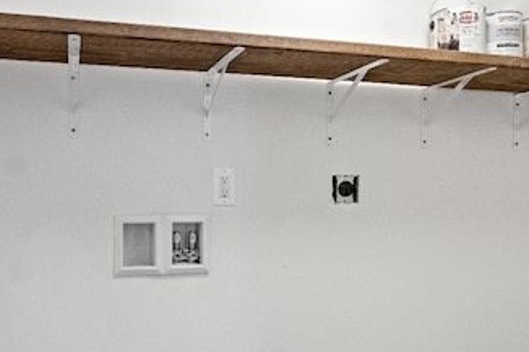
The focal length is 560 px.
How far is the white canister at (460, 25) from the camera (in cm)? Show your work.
Edges: (428, 26), (485, 26)
Actual size ~ 20.0 cm
Size in the image = 485 - 428 = 57 px
Depth = focal length * actual size / size in the image = 560 * 20.0 / 57 = 196.5 cm
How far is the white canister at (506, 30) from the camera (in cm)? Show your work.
Edges: (504, 9), (504, 56)
Actual size ~ 16.4 cm
Size in the image = 56 - 9 = 47 px
Depth = focal length * actual size / size in the image = 560 * 16.4 / 47 = 195.4 cm
